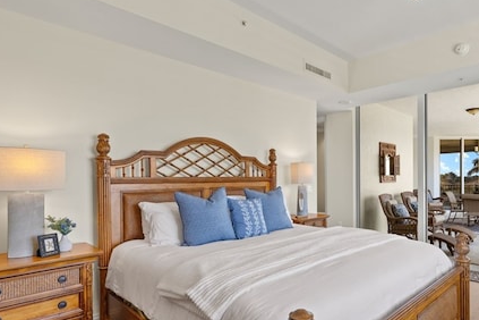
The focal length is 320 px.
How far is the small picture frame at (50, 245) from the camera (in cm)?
214.6
